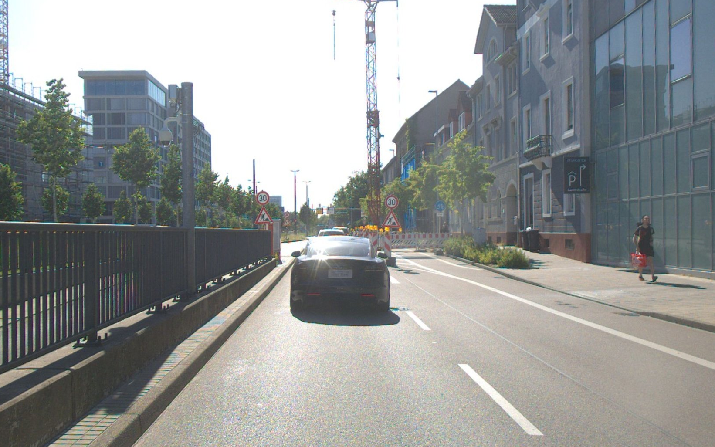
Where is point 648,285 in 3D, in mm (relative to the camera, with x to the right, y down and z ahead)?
(8202, 1663, 19947)

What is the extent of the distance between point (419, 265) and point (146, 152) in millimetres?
13889

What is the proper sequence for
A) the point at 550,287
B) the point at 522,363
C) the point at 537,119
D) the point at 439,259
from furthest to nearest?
the point at 537,119, the point at 439,259, the point at 550,287, the point at 522,363

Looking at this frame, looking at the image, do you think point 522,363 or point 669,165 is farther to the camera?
point 669,165

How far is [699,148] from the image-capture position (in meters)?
22.0

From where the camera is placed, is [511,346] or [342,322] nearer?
[511,346]

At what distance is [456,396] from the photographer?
6765 millimetres

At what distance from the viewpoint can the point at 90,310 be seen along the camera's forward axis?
5899 mm

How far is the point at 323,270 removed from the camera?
42.3ft

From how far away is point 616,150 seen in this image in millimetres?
28275

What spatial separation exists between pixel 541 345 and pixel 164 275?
5.36 meters

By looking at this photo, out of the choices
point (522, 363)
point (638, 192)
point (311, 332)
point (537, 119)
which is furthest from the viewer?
point (537, 119)

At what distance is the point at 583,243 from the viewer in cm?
3120

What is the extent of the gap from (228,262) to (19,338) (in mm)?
9868

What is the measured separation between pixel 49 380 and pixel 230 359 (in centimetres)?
386

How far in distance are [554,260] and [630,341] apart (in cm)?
2166

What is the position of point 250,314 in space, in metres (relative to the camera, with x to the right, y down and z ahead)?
(-1.91, 1.55, 12.55)

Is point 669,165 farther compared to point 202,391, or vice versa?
point 669,165

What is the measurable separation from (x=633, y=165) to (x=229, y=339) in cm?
2106

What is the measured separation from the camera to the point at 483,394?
677 centimetres

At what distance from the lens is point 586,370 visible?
8253 millimetres

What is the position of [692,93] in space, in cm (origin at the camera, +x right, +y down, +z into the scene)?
(1047, -385, 2225)

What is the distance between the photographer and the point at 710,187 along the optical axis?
69.9 ft
